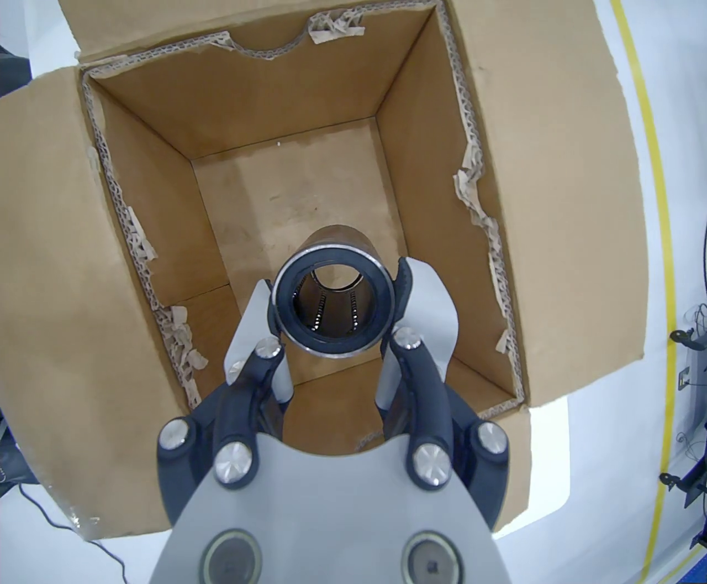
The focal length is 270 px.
Prompt: The open cardboard box seen at <430, 165> — depth? Reply in plain English.
Response: 0.227 m or so.

Prompt: How far from the camera would you say the spot at pixel <600, 409> is? Reply in plain English.
Response: I'd estimate 1.189 m.

Prompt: Tell me the distance from the viewpoint to the spot at pixel <152, 3>. Reply in plain English.
Response: The spot at pixel <152, 3> sits about 0.129 m away.

Prompt: Looking at this photo, what's the depth of the spot at pixel <83, 485>? Reply in plain English.
Response: Depth: 0.158 m.

Prompt: How far does the spot at pixel <64, 464> lie from the point of view of this shot? Reply in plain English.
Response: It's roughly 0.154 m from the lens.

Prompt: How far off is the spot at pixel <464, 315> from whoever took this picture? Reply in plain English.
Response: Roughly 0.242 m.

Prompt: Give an estimate of the distance between the open cardboard box seen at <430, 165> and the spot at pixel <464, 315>. Reply in plain English.
Response: My estimate is 0.139 m.

